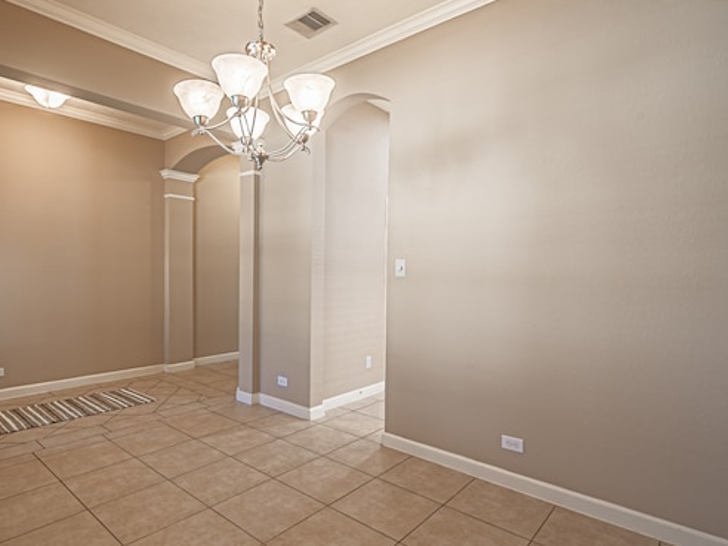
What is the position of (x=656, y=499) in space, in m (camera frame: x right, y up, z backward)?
(1.52, -1.19, -2.31)

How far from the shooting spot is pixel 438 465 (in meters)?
3.03

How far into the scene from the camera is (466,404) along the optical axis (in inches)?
115

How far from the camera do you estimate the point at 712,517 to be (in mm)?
2183

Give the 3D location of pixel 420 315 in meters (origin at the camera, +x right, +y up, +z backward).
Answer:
(0.41, -0.32, -3.14)

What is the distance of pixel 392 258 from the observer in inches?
130

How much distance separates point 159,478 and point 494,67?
351 cm

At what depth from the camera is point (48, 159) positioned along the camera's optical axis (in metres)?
4.43

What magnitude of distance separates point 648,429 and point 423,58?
2748mm

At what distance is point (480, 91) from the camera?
287cm

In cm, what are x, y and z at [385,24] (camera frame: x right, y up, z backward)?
(14, 185, -315)

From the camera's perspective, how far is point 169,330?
546 cm

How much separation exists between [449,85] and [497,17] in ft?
1.55

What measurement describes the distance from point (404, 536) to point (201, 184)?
207 inches

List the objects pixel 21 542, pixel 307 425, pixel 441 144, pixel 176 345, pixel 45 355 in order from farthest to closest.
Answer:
pixel 176 345
pixel 45 355
pixel 307 425
pixel 441 144
pixel 21 542

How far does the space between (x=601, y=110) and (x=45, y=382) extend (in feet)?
18.8

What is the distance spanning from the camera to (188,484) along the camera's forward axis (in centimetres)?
257

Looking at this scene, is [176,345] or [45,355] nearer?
[45,355]

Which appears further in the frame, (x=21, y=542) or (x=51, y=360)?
(x=51, y=360)

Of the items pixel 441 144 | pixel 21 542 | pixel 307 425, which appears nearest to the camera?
pixel 21 542

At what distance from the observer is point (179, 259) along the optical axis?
5.58 meters

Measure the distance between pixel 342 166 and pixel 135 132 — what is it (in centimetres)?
305

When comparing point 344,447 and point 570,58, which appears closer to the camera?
point 570,58
